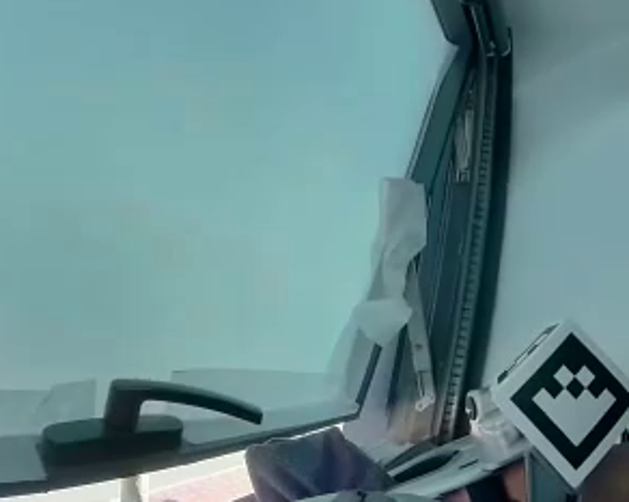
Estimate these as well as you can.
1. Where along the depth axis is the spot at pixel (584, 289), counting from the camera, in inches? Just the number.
16.4
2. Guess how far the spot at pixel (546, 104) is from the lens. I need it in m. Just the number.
0.555
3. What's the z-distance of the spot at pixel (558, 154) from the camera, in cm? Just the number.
51.2
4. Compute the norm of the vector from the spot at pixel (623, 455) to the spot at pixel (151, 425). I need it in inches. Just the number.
13.7
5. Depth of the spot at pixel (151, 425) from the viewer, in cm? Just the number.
24.0
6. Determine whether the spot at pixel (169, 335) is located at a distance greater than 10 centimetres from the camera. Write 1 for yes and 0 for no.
1
